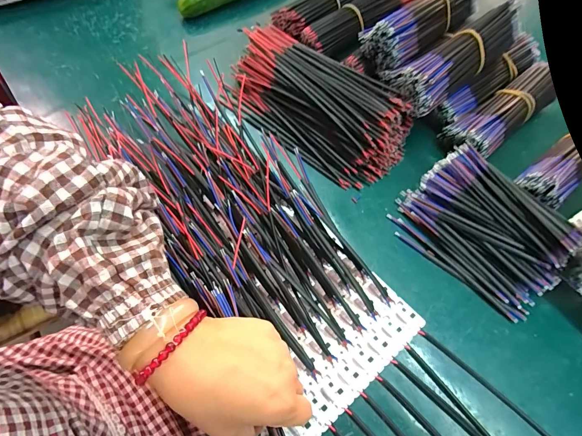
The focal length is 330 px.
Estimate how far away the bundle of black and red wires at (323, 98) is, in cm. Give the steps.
Edge pixels: (239, 58), (400, 161)
Actual span ≈ 21.4 cm
Apparent span = √((400 − 239)² + (161 − 58)²) = 191 px
Depth = focal length × actual span ÷ apparent span = 330 × 21.4 ÷ 191 = 37.0 cm
